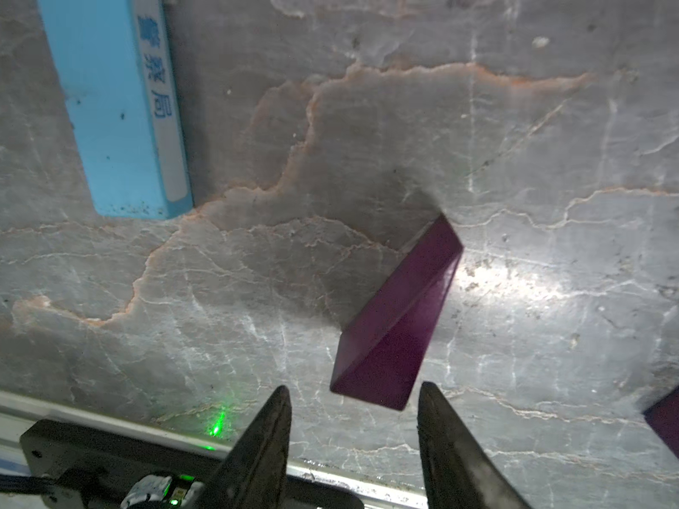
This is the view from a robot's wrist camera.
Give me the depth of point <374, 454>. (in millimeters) 148 millimeters
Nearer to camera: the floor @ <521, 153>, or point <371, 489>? The floor @ <521, 153>
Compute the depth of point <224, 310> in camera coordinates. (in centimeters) 12.9 centimeters
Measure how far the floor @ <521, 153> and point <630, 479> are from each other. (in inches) 6.1 inches
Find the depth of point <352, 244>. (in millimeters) 107 millimeters
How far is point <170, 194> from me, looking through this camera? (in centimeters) 10.0 centimeters
